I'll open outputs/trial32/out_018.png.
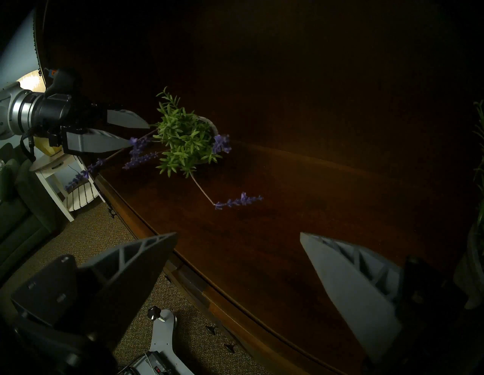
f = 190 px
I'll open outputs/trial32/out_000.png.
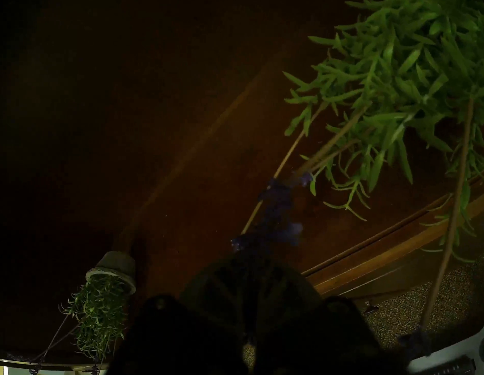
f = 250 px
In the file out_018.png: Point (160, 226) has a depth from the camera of 27 centimetres.
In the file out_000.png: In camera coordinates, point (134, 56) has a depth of 31 centimetres.
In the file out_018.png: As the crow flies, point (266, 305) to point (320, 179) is 21 centimetres.
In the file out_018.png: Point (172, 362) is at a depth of 59 centimetres.
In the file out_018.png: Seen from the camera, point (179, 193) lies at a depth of 32 centimetres.
